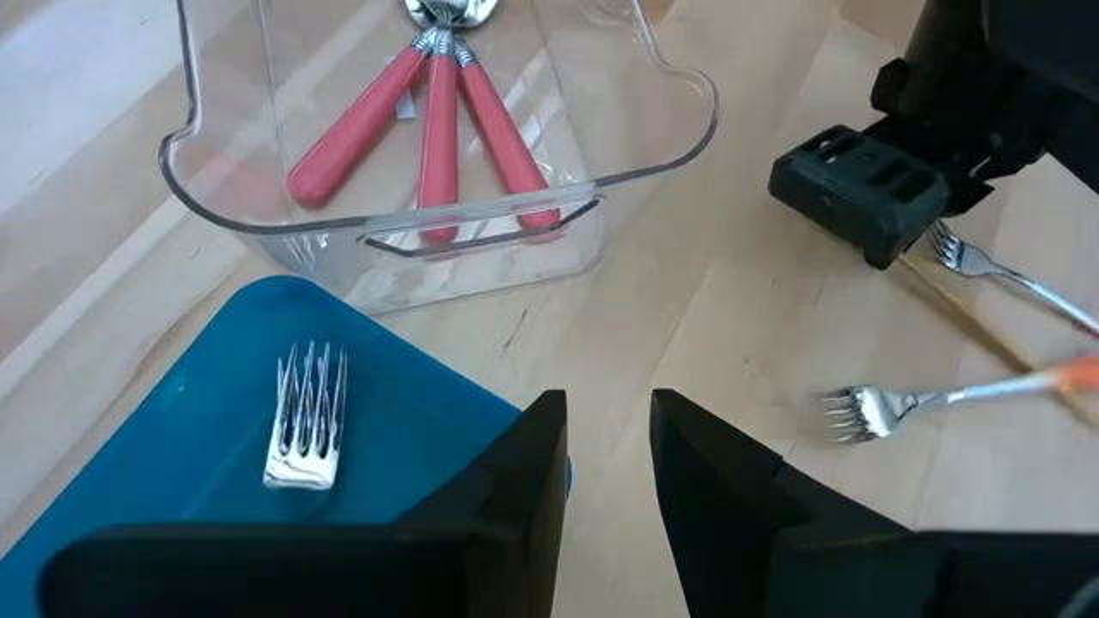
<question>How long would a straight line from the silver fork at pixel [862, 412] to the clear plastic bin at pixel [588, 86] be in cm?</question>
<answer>22.3 cm</answer>
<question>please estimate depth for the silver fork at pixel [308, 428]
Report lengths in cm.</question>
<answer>21.5 cm</answer>
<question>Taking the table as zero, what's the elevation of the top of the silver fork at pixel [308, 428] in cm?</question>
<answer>2.2 cm</answer>
